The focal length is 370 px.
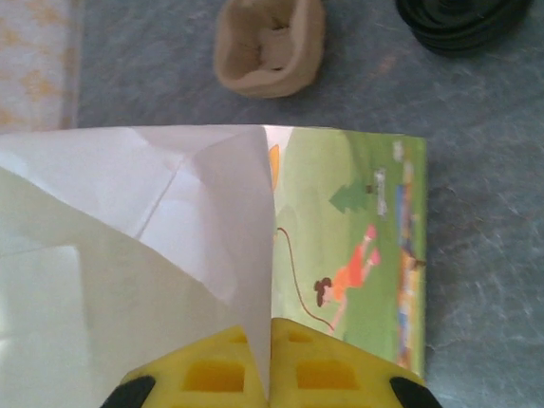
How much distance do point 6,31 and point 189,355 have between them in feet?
2.581

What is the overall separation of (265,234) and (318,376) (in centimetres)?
2.9

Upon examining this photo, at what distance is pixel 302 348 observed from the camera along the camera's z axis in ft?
0.244

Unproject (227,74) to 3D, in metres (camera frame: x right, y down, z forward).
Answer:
(-0.044, -0.129, 0.366)

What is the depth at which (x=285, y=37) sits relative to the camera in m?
0.372

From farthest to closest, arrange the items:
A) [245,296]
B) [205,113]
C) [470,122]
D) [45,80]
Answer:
[45,80] → [205,113] → [470,122] → [245,296]

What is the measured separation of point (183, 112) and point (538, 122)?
1.279ft

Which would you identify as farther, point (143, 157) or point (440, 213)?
point (440, 213)

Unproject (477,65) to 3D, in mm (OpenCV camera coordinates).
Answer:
(169, -114, 301)

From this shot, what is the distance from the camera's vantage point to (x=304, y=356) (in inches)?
2.82

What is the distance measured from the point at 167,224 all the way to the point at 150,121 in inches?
19.67

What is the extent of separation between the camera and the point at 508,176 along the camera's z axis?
0.286 meters

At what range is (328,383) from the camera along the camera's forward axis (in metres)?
0.073

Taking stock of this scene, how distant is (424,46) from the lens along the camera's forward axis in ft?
0.981

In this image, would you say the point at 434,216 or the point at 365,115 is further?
the point at 365,115

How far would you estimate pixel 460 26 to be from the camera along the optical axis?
0.256 m

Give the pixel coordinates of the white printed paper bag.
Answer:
(363,248)

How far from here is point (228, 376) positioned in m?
0.072
